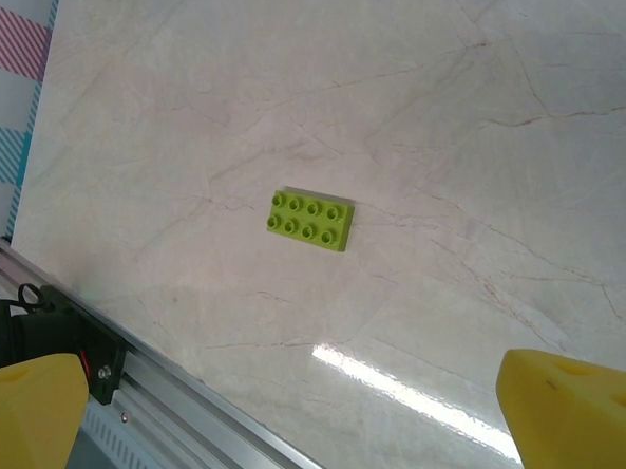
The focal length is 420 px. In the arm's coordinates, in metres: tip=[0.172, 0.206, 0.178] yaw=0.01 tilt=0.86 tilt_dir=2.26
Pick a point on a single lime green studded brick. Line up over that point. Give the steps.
Single lime green studded brick: at (309, 220)
Spot straight below the gripper: (471, 323)
Error right in the picture ≈ -0.098 m
Error up in the picture ≈ 0.067 m
Picture right, in the arm's axes = (cos(yaw), sin(yaw)) = (cos(0.01), sin(0.01)) = (1.000, 0.010)
Picture up, in the arm's axes = (-sin(yaw), cos(yaw)) = (-0.010, 1.000)
Move = error right * picture right + error up * picture up = -0.098 * (1.000, 0.010) + 0.067 * (-0.010, 1.000) = (-0.099, 0.066) m
New position = tip + move = (0.172, 0.206) + (-0.099, 0.066) = (0.073, 0.272) m
Distance to move = sqrt((-0.099)^2 + 0.066^2) = 0.119 m
Lined up to begin with (within 0.02 m)? 0.119 >= 0.02, so no
